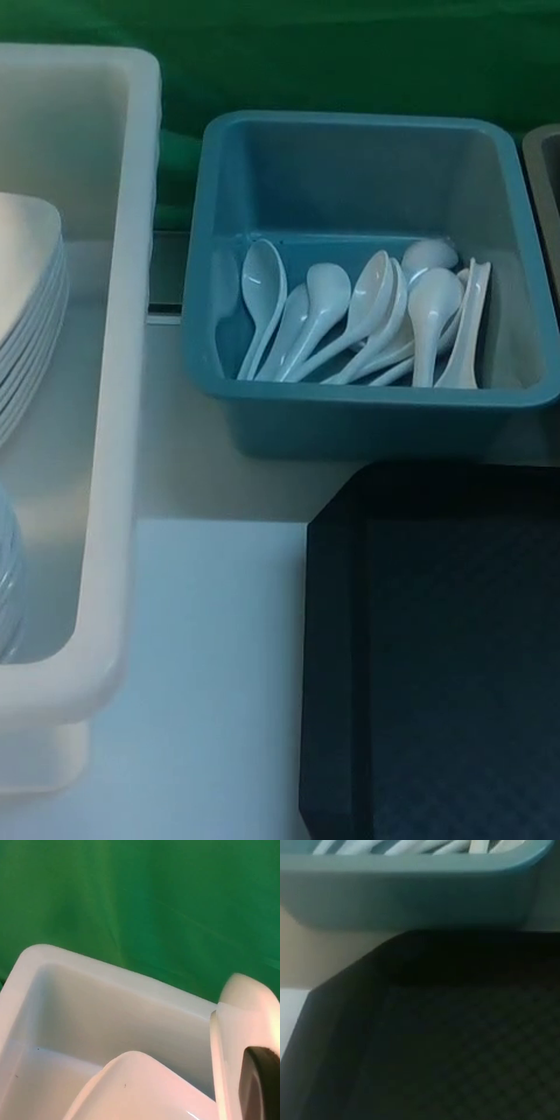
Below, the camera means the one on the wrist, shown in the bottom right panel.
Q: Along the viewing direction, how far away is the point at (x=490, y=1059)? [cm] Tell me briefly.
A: In this image, the depth of the point at (x=490, y=1059) is roughly 50 centimetres.
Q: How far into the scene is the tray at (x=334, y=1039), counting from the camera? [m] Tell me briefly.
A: Along the camera's viewing axis, the tray at (x=334, y=1039) is 0.51 metres out.
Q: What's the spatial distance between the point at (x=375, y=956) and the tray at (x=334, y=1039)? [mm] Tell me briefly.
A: From the point at (x=375, y=956) to the tray at (x=334, y=1039) it is 69 millimetres.
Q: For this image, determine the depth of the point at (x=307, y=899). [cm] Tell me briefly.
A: From the viewpoint of this photo, the point at (x=307, y=899) is 56 centimetres away.
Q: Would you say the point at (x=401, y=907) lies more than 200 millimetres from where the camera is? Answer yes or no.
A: Yes.
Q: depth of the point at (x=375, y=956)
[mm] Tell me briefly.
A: The point at (x=375, y=956) appears at a camera distance of 554 millimetres.
